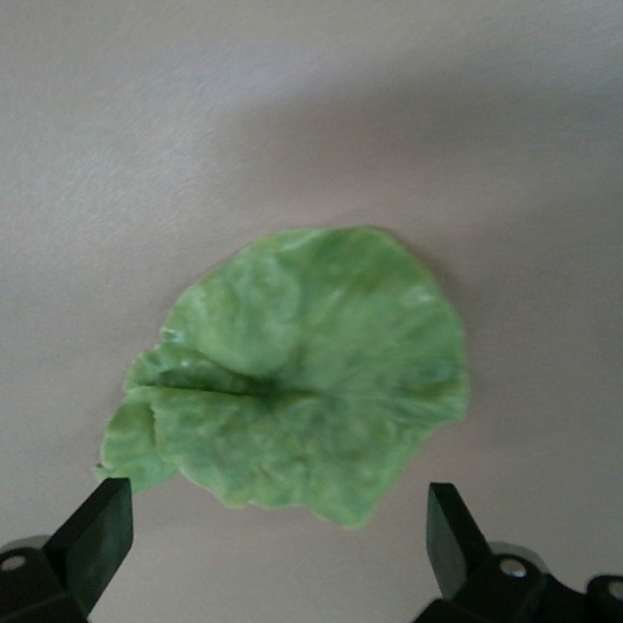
<question>How far are the tips of the gripper jaws from the lettuce?</question>
<answer>41 millimetres</answer>
